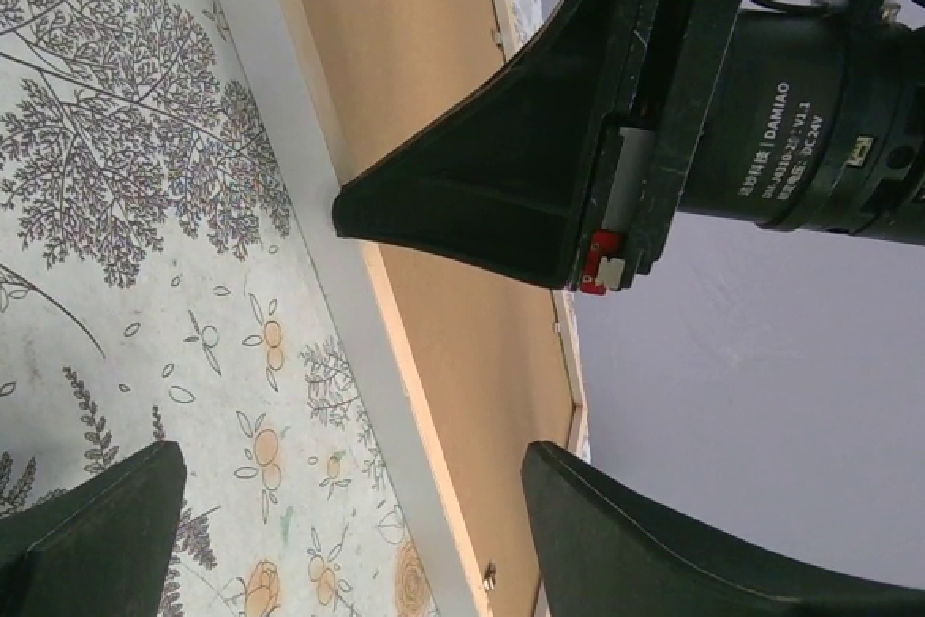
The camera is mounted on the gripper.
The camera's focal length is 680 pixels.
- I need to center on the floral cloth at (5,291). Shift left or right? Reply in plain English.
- Horizontally, the floral cloth at (5,291) is offset from the gripper to the left.
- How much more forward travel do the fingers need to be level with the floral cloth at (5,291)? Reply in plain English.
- Ignoring sideways offset, the floral cloth at (5,291) is ahead of the fingertips along the gripper's axis by 1.8 centimeters.
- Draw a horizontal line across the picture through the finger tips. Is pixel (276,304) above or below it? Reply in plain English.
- In the picture, pixel (276,304) is above the finger tips.
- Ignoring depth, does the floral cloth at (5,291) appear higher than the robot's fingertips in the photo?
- Yes.
